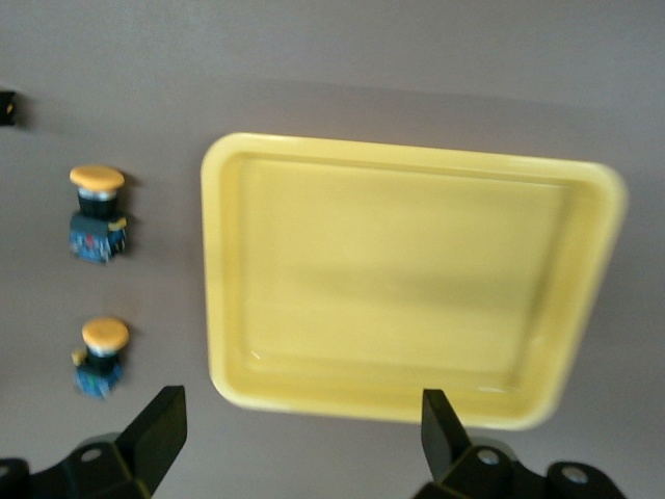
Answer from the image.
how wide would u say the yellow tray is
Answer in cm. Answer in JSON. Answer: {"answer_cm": 33.8}
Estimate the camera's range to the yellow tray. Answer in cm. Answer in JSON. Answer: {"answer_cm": 37.4}
